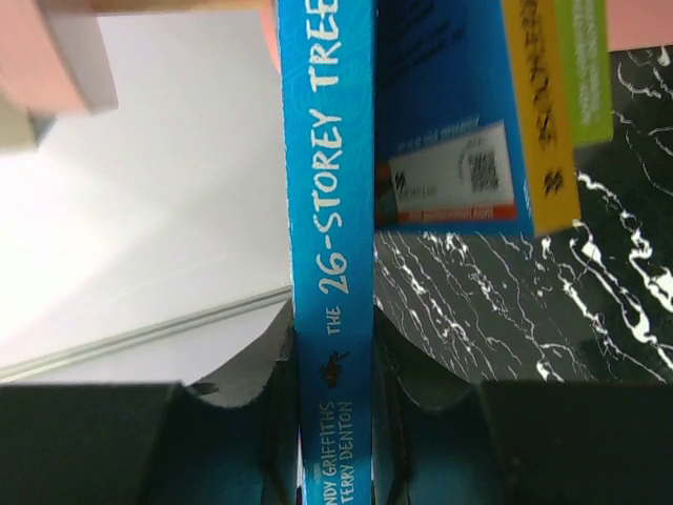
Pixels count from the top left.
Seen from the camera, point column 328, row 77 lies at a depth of 90 mm.
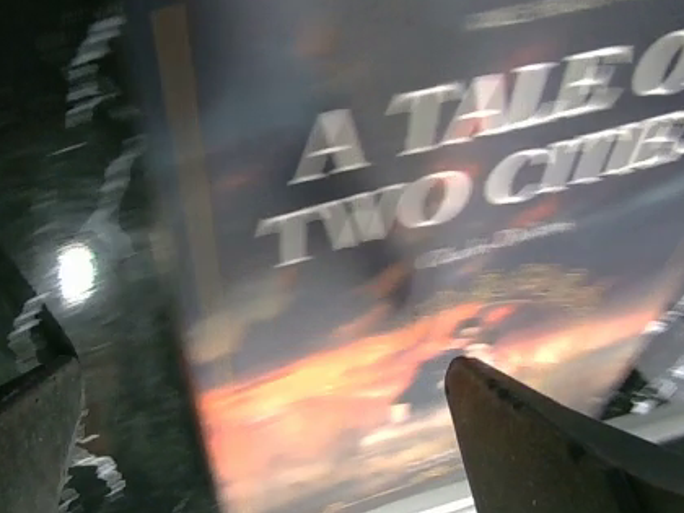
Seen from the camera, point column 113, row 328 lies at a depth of 142 mm.
